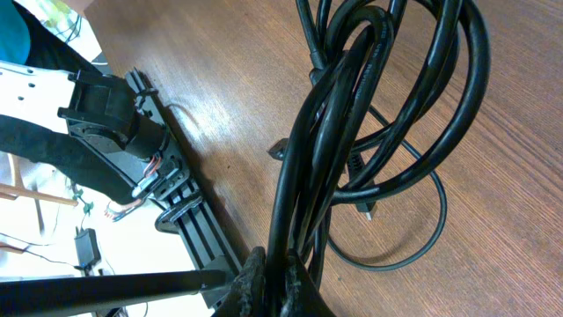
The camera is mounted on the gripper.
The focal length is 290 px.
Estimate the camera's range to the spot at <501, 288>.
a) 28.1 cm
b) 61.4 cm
a) 28.1 cm
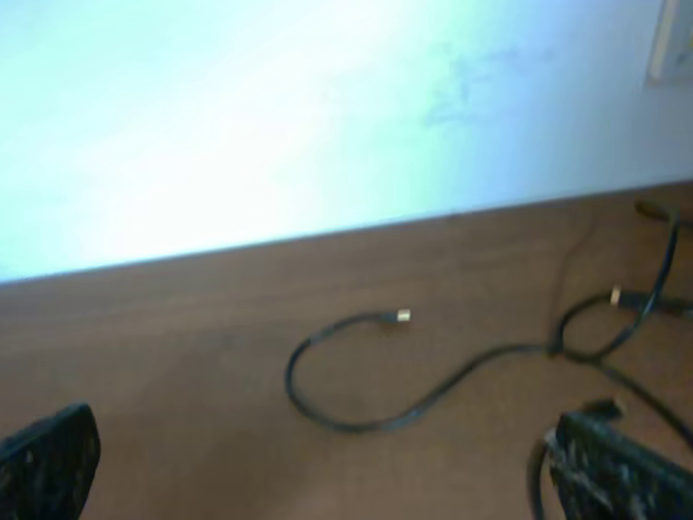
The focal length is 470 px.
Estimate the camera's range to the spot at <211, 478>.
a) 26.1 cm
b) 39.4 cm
b) 39.4 cm
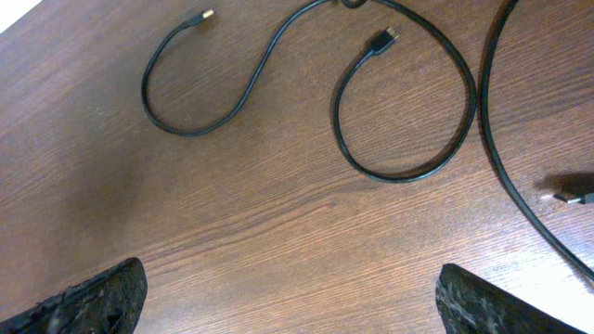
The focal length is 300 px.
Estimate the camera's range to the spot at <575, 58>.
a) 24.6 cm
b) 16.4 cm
a) 24.6 cm
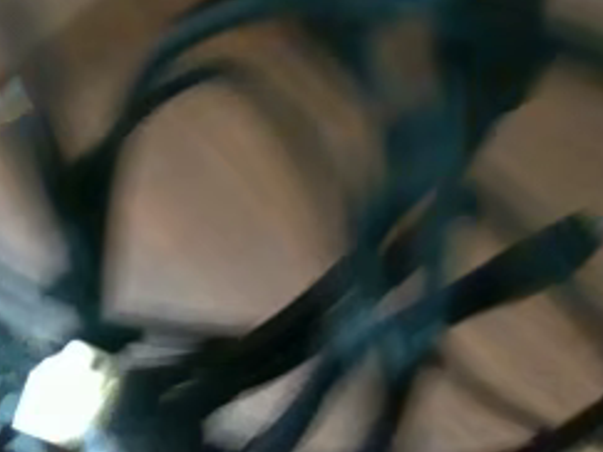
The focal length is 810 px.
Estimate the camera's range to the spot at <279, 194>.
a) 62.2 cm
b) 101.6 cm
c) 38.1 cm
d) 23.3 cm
a) 62.2 cm
